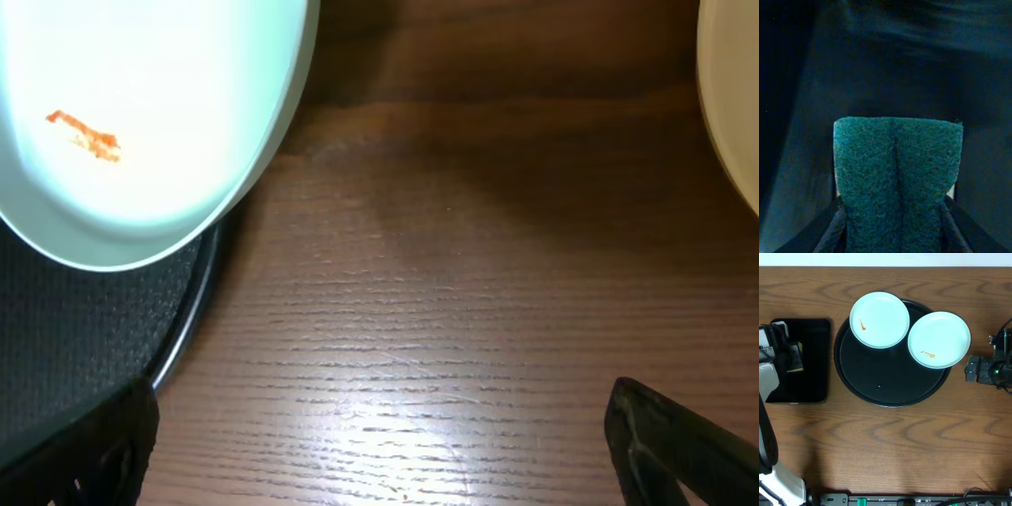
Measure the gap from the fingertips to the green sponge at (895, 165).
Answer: 0.8 in
